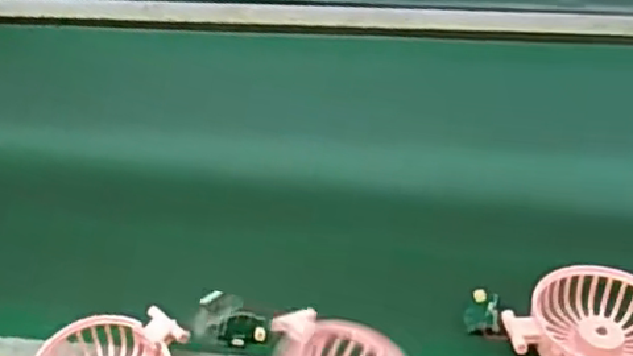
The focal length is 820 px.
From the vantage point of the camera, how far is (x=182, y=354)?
21.42 inches

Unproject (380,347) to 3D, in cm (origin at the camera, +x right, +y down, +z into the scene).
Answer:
(3.9, 10.4, 50.8)

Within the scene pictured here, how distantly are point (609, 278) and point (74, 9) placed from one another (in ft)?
1.978

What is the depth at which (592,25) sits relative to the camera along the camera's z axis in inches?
32.20

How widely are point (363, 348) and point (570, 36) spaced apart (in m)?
0.462

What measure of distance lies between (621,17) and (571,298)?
374mm

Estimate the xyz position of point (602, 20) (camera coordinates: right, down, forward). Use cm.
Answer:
(27.9, -15.5, 81.7)

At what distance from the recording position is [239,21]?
0.823m

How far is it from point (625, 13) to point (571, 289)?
374 millimetres

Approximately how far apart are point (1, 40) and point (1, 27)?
0.67 inches

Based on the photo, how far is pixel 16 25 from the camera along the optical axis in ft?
2.791

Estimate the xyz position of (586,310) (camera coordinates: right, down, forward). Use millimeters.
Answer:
(176, 86, 550)

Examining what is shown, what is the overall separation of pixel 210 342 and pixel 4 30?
472 mm

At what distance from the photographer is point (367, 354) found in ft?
1.656

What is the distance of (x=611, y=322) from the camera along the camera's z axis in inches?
21.23

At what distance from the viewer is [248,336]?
550mm

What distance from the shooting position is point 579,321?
546mm

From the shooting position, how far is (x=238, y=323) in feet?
1.805
